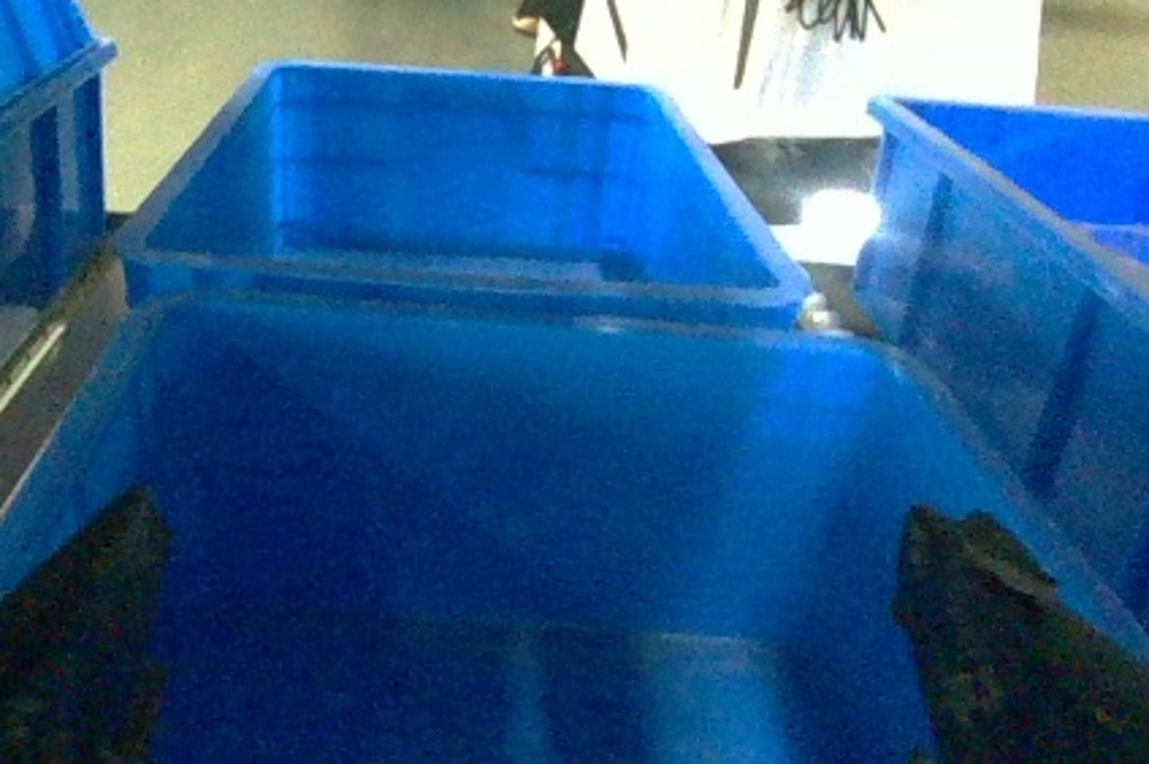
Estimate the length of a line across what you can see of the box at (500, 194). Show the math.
True size: about 31.9 cm
Endpoints: (163, 179), (745, 205)
Apparent size = sqrt((745 - 163)^2 + (205 - 179)^2) = 583 px
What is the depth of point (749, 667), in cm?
49.6
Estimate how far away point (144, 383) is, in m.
0.41
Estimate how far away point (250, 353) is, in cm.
45.6
